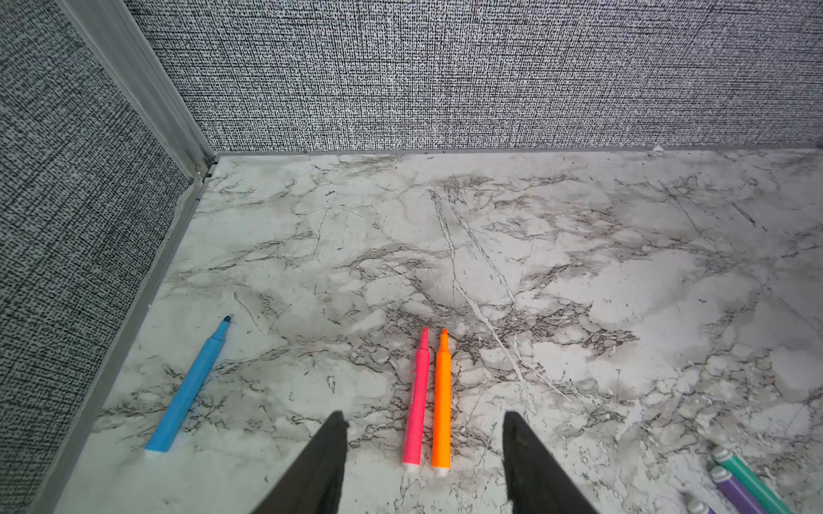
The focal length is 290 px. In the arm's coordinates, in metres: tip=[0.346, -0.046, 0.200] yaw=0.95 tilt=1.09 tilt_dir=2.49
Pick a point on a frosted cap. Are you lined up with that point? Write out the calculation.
Frosted cap: at (718, 472)
Where the gripper would land if lowered straight down: (411, 459)
Offset right in the image ~ 0.273 m
Offset up in the image ~ -0.010 m
Image right, in the arm's axes = (cos(yaw), sin(yaw)) = (cos(0.95), sin(0.95)) = (0.582, 0.813)
Image up, in the arm's axes = (-sin(yaw), cos(yaw)) = (-0.813, 0.582)
Move = offset right * image right + offset up * image up = 0.273 * (0.582, 0.813) + (-0.010) * (-0.813, 0.582) = (0.167, 0.216) m
Target = tip + move = (0.346, -0.046) + (0.167, 0.216) = (0.513, 0.170) m
Length of the move = sqrt(0.167**2 + 0.216**2) = 0.273 m
Lined up (within 0.02 m)? 0.273 >= 0.02, so no
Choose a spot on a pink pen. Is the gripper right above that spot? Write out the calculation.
Pink pen: at (413, 446)
Where the gripper would land if lowered straight down: (411, 459)
Offset right in the image ~ 0.001 m
Offset up in the image ~ 0.008 m
Image right, in the arm's axes = (cos(yaw), sin(yaw)) = (cos(0.95), sin(0.95)) = (0.582, 0.813)
Image up, in the arm's axes = (-sin(yaw), cos(yaw)) = (-0.813, 0.582)
Move = offset right * image right + offset up * image up = 0.001 * (0.582, 0.813) + 0.008 * (-0.813, 0.582) = (-0.006, 0.005) m
Target = tip + move = (0.346, -0.046) + (-0.006, 0.005) = (0.340, -0.041) m
Length of the move = sqrt((-0.006)**2 + 0.005**2) = 0.008 m
Lined up (within 0.02 m)? 0.008 < 0.02, so yes
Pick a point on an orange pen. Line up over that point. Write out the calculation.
Orange pen: at (441, 446)
Where the gripper would land if lowered straight down: (411, 459)
Offset right in the image ~ 0.026 m
Offset up in the image ~ 0.008 m
Image right, in the arm's axes = (cos(yaw), sin(yaw)) = (cos(0.95), sin(0.95)) = (0.582, 0.813)
Image up, in the arm's axes = (-sin(yaw), cos(yaw)) = (-0.813, 0.582)
Move = offset right * image right + offset up * image up = 0.026 * (0.582, 0.813) + 0.008 * (-0.813, 0.582) = (0.009, 0.026) m
Target = tip + move = (0.346, -0.046) + (0.009, 0.026) = (0.355, -0.020) m
Length of the move = sqrt(0.009**2 + 0.026**2) = 0.028 m
Lined up before the move (within 0.02 m)? 0.028 >= 0.02, so no
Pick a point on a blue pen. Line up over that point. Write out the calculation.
Blue pen: at (164, 436)
Where the gripper would land if lowered straight down: (411, 459)
Offset right in the image ~ -0.212 m
Offset up in the image ~ 0.016 m
Image right, in the arm's axes = (cos(yaw), sin(yaw)) = (cos(0.95), sin(0.95)) = (0.582, 0.813)
Image up, in the arm's axes = (-sin(yaw), cos(yaw)) = (-0.813, 0.582)
Move = offset right * image right + offset up * image up = -0.212 * (0.582, 0.813) + 0.016 * (-0.813, 0.582) = (-0.136, -0.163) m
Target = tip + move = (0.346, -0.046) + (-0.136, -0.163) = (0.210, -0.209) m
Length of the move = sqrt((-0.136)**2 + (-0.163)**2) = 0.212 m
Lined up before the move (within 0.02 m)? 0.212 >= 0.02, so no
